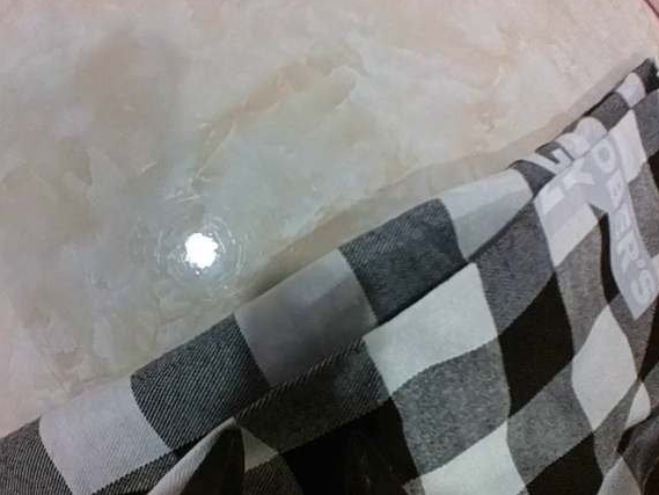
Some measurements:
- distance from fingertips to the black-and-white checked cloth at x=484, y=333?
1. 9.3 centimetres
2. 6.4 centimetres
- 2. 6.4 centimetres
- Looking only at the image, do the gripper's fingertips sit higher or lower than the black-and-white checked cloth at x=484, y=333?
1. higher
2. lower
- 2. lower
